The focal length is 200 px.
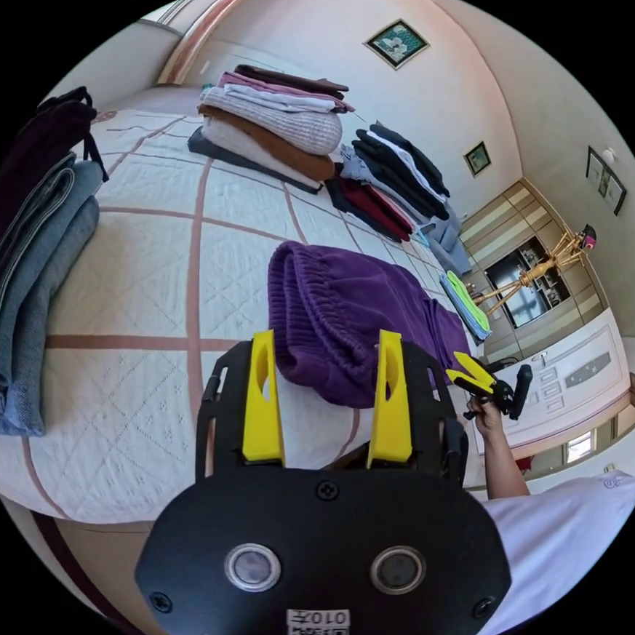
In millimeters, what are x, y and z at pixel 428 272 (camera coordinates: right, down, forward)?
(595, -251, 992)

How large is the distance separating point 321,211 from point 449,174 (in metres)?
3.695

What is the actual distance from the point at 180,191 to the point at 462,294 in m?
1.314

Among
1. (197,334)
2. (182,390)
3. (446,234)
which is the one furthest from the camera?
(446,234)

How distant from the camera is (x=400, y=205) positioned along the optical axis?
66.4cm

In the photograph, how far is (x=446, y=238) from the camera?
3.376 metres

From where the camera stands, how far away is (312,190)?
589mm

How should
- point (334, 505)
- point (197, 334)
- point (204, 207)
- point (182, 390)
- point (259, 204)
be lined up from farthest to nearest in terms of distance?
point (259, 204) > point (204, 207) > point (197, 334) > point (182, 390) > point (334, 505)

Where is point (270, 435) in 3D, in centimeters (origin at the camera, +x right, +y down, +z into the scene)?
(-1.7, 4.2, 6.5)

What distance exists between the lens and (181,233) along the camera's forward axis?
250 millimetres

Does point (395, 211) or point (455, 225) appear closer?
point (395, 211)

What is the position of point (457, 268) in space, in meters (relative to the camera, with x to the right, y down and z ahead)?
(2.810, -1.028, 3.484)

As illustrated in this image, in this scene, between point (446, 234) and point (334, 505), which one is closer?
point (334, 505)

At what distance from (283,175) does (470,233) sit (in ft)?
16.663

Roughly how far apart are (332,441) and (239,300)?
0.751 feet

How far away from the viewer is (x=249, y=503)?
0.038m

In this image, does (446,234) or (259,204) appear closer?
(259,204)

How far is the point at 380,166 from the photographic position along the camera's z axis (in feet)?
1.752

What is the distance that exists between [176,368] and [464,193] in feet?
15.781

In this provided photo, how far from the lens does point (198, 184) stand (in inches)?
12.93

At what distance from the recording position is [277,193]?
470mm

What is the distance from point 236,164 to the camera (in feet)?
1.438

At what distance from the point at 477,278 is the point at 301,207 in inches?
190.83
